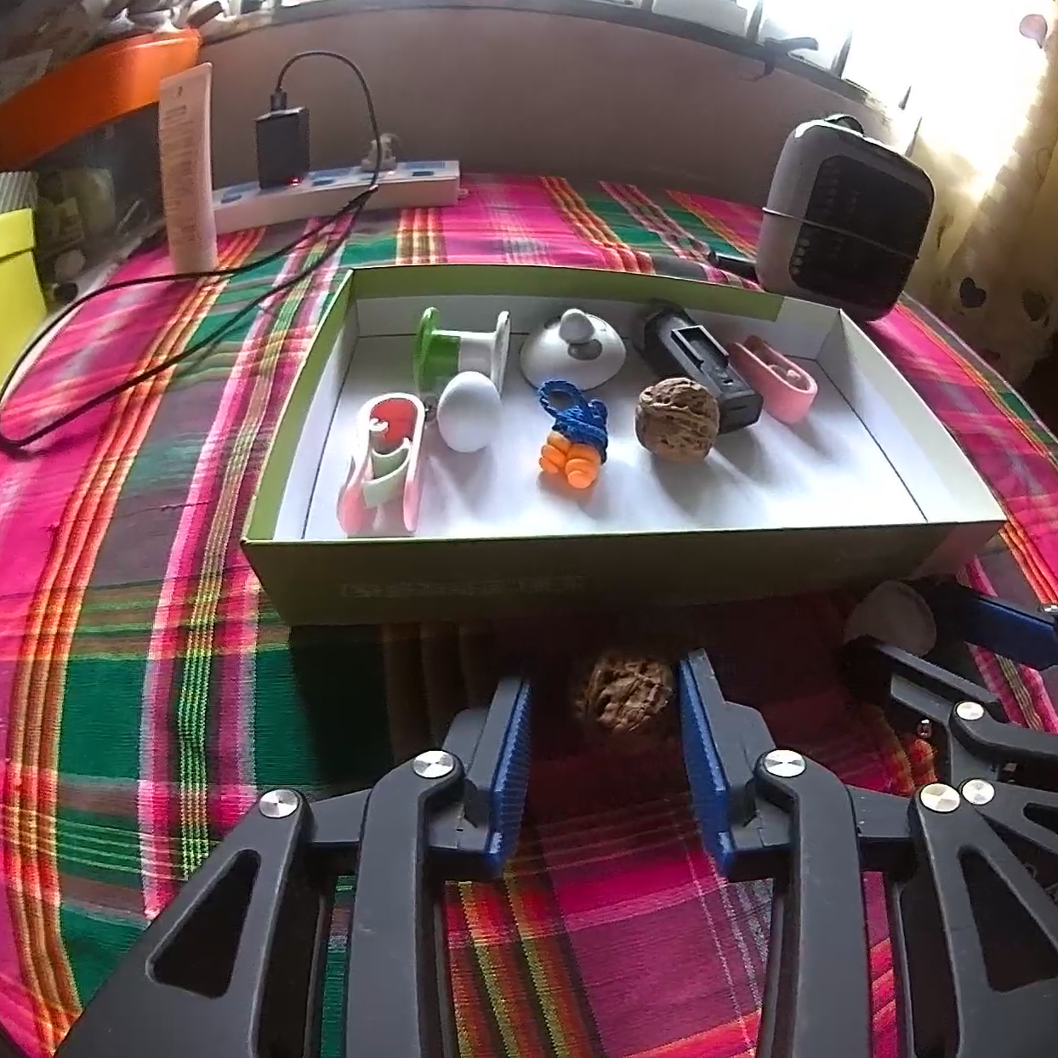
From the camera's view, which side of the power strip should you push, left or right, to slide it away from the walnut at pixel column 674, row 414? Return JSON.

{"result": "right"}

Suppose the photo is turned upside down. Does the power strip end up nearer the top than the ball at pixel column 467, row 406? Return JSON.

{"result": "no"}

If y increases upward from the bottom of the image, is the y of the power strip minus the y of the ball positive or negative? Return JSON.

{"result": "positive"}

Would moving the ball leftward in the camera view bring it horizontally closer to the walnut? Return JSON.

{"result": "no"}

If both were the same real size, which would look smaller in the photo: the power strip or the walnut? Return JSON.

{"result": "the power strip"}

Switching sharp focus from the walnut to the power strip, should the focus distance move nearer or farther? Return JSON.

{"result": "farther"}

